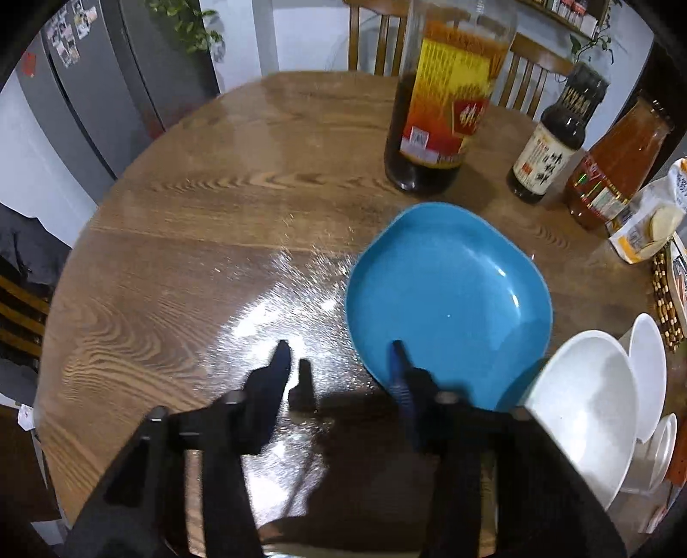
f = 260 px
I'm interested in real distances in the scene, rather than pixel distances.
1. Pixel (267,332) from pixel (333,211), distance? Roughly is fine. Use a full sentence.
Taking depth into account, pixel (267,332) and pixel (333,211) are 100 millimetres apart.
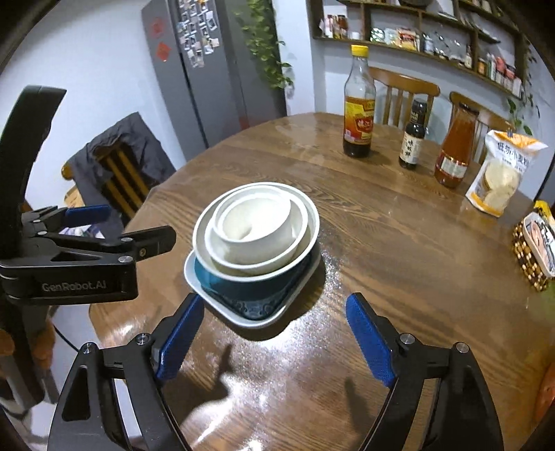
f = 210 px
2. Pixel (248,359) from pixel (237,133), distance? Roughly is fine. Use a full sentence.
Taking depth into account, pixel (248,359) and pixel (237,133) are 580 millimetres apart.
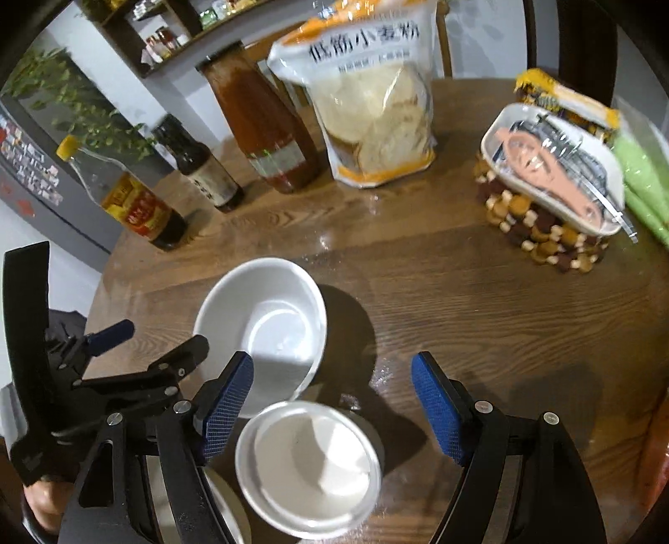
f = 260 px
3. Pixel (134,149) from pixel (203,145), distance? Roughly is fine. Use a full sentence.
Taking depth into account, pixel (134,149) and pixel (203,145) are 1178 millimetres apart.
